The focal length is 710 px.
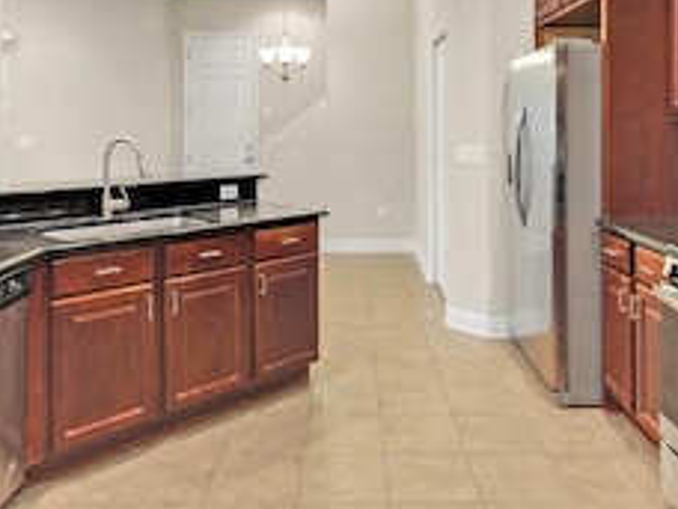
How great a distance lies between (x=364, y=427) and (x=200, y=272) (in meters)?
1.03

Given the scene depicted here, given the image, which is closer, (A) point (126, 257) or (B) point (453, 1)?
(A) point (126, 257)

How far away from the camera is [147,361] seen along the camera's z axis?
3113 millimetres

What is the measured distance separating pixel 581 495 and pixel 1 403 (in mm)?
2100

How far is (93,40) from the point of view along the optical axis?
7.99m

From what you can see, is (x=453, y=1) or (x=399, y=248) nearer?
(x=453, y=1)

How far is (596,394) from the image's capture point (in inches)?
141

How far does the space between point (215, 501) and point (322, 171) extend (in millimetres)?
5266

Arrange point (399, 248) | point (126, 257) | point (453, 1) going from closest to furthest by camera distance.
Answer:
point (126, 257), point (453, 1), point (399, 248)

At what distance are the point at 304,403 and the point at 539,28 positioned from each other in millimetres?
2660

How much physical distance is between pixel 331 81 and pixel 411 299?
9.10 ft

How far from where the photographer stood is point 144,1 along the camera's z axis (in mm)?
7922

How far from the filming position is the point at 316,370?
418 cm

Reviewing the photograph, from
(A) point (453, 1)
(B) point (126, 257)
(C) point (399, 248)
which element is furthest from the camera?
(C) point (399, 248)

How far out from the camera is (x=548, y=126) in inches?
134

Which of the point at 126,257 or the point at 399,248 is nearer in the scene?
the point at 126,257

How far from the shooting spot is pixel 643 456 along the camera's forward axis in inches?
121

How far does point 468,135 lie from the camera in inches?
182

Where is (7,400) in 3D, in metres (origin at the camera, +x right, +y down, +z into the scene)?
(-1.14, 0.47, 2.59)

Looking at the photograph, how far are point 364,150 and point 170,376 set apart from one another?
186 inches

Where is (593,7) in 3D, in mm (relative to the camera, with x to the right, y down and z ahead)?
(1442, -1418, 3797)

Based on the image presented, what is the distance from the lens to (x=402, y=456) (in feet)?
10.2

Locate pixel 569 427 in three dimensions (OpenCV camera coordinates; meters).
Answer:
(1.06, 0.75, 3.38)
